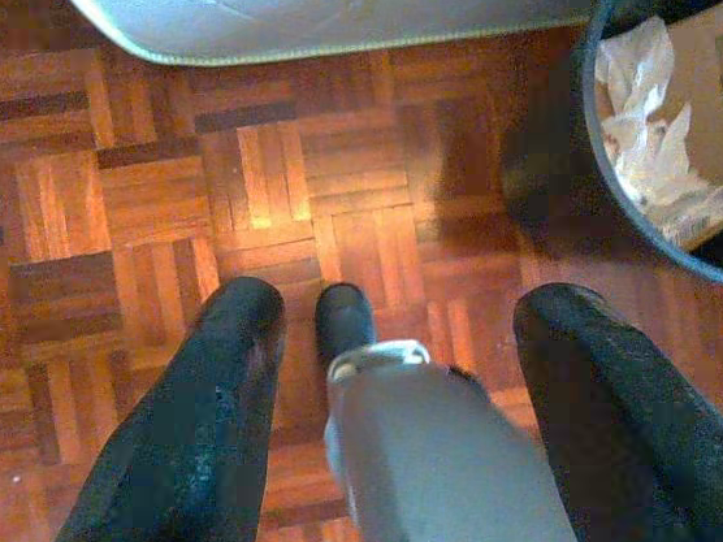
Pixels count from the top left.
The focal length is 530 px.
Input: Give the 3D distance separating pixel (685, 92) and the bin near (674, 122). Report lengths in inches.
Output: 1.1 in
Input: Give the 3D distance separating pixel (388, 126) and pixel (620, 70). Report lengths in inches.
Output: 10.2 in
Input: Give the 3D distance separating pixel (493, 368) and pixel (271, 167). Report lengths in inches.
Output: 14.3 in
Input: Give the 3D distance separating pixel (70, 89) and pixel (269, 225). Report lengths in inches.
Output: 11.2 in
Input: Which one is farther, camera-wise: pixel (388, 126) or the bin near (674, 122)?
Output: Pixel (388, 126)
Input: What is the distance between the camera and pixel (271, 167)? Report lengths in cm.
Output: 63.9 cm
